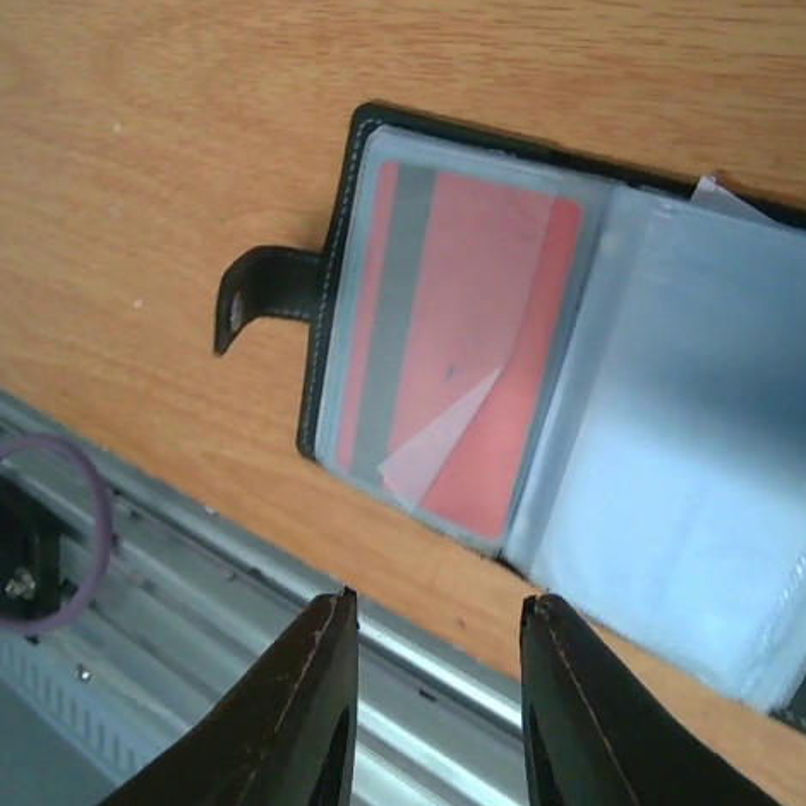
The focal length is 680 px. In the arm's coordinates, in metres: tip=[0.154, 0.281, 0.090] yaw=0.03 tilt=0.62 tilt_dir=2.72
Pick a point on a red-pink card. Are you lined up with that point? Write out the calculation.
Red-pink card: pixel (465, 352)
Where the gripper would land if lowered vertically: (603, 490)
Offset right in the picture: about -0.035 m
Offset up in the picture: about 0.029 m
Picture right, in the arm's axes = (cos(yaw), sin(yaw)) = (cos(0.03), sin(0.03)) = (1.000, 0.030)
Picture up, in the arm's axes = (-sin(yaw), cos(yaw)) = (-0.030, 1.000)
Move = offset right * picture right + offset up * picture up = -0.035 * (1.000, 0.030) + 0.029 * (-0.030, 1.000) = (-0.036, 0.028) m
Target = tip + move = (0.154, 0.281) + (-0.036, 0.028) = (0.118, 0.309) m
Distance to move = sqrt((-0.036)^2 + 0.028^2) = 0.046 m
Lined up (within 0.02 m)? 0.046 >= 0.02, so no
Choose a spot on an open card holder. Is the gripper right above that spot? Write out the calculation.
Open card holder: pixel (645, 415)
Where the gripper would land if lowered vertically: (603, 490)
Offset right in the picture: about 0.009 m
Offset up in the picture: about 0.018 m
Picture right, in the arm's axes = (cos(yaw), sin(yaw)) = (cos(0.03), sin(0.03)) = (1.000, 0.030)
Picture up, in the arm's axes = (-sin(yaw), cos(yaw)) = (-0.030, 1.000)
Move = offset right * picture right + offset up * picture up = 0.009 * (1.000, 0.030) + 0.018 * (-0.030, 1.000) = (0.008, 0.018) m
Target = tip + move = (0.154, 0.281) + (0.008, 0.018) = (0.162, 0.299) m
Distance to move = sqrt(0.008^2 + 0.018^2) = 0.01970 m
Lined up (within 0.02 m)? 0.01970 < 0.02, so yes
